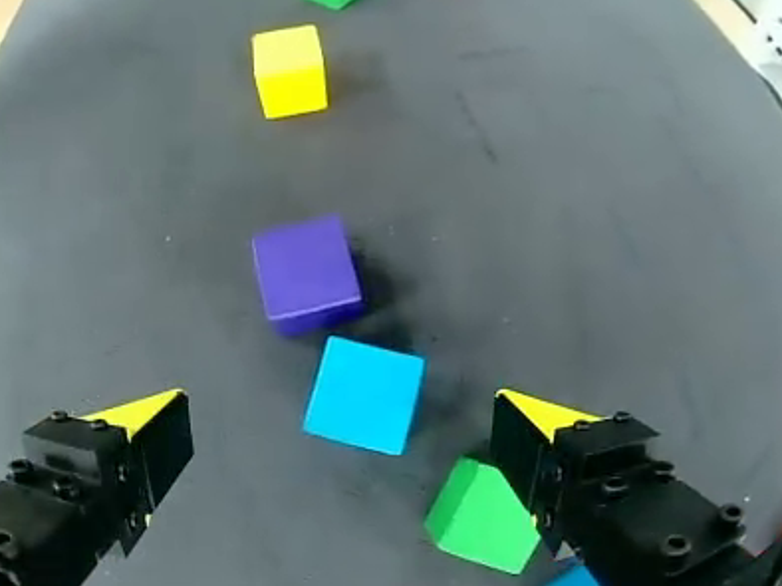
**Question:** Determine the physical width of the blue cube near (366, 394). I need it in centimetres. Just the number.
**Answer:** 3.0

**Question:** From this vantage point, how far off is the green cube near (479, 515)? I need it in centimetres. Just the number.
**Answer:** 10.1

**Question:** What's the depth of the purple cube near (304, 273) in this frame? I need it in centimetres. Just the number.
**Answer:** 13.1

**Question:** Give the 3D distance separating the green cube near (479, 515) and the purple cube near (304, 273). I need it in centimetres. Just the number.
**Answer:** 9.2

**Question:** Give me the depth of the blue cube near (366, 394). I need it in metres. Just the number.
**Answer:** 0.116

